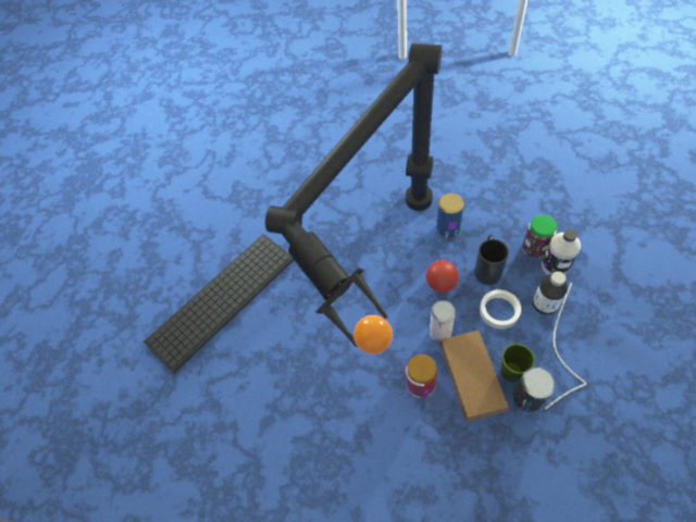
Tell me the distance from the camera to the bottle at [550, 294].
Options: 81 cm | 117 cm | 171 cm
-> 117 cm
Tell me the distance from the camera to the can at [449, 214].
Options: 131 cm | 237 cm
-> 131 cm
Tell me the distance from the camera to the keyboard at [218, 302].
Options: 75 cm | 445 cm | 135 cm | 245 cm
-> 135 cm
Tell me the distance from the camera to the surface at [223, 296].
Options: 63 cm | 136 cm | 13 cm | 29 cm
-> 136 cm
